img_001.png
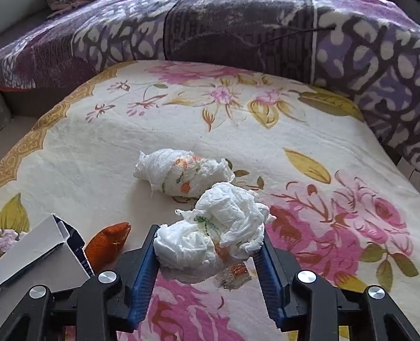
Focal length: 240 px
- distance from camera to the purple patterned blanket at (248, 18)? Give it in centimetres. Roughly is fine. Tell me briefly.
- The purple patterned blanket at (248, 18) sits about 33 cm away.
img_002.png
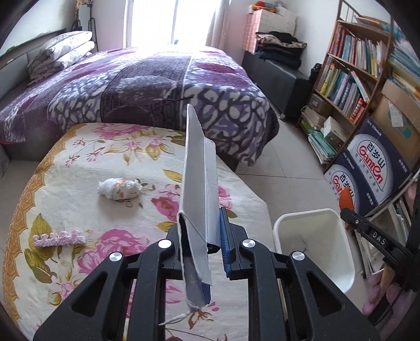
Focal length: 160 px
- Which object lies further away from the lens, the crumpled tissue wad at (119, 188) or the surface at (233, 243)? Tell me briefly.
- The crumpled tissue wad at (119, 188), it's more distant.
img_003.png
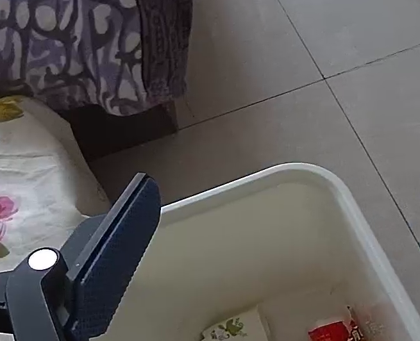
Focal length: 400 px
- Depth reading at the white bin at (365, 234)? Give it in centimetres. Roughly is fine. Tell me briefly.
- Approximately 24 cm.
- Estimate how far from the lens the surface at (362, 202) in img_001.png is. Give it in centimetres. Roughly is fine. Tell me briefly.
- Roughly 18 cm from the viewpoint.
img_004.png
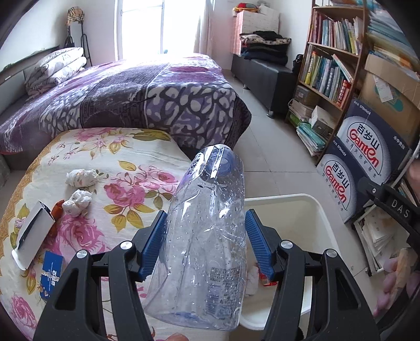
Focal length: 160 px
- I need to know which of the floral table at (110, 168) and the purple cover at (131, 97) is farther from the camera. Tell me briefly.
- The purple cover is the farther one.
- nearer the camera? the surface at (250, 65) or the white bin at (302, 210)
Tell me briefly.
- The white bin at (302, 210) is closer to the camera.
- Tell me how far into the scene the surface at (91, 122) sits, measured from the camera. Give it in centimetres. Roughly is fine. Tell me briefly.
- Its depth is about 44 cm.
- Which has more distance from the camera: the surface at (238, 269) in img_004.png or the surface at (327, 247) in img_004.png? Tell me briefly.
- I think the surface at (327, 247) in img_004.png.
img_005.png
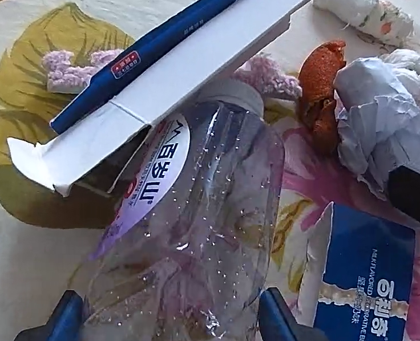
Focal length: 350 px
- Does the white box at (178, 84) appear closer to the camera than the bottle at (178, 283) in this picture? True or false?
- false
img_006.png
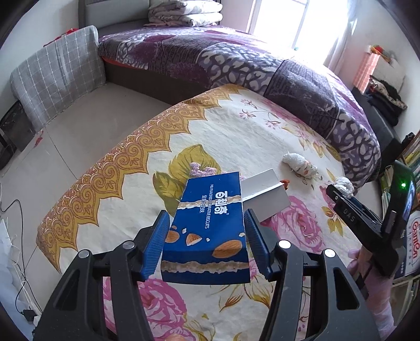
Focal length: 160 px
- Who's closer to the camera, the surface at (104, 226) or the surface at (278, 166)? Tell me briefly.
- The surface at (104, 226), I think.
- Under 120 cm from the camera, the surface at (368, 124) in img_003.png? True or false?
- true
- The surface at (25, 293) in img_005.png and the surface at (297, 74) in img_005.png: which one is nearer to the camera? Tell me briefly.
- That's the surface at (25, 293) in img_005.png.
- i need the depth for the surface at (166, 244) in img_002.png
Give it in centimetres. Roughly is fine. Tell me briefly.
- I'd estimate 8 cm.
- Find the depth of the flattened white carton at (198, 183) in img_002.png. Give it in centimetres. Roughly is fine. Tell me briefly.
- Estimated at 11 cm.
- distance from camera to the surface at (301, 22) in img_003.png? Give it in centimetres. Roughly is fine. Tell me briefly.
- Its depth is about 78 cm.
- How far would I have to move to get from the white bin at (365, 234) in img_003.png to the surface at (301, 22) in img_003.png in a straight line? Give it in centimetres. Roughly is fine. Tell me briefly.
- I get 66 cm.
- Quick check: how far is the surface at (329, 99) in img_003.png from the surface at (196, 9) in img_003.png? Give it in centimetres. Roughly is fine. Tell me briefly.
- Roughly 46 cm in a straight line.
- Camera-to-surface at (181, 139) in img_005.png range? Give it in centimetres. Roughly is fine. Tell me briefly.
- The depth is 12 cm.
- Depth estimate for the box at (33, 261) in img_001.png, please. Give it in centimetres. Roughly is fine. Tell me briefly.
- Around 13 cm.
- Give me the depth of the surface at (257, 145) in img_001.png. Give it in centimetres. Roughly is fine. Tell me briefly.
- I'd estimate 23 cm.
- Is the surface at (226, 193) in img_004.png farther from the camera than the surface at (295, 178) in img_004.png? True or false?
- false
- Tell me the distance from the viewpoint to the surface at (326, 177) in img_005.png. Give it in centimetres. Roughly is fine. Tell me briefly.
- It's about 19 cm away.
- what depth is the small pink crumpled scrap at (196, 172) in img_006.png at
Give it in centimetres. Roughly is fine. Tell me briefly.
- Close to 26 cm.
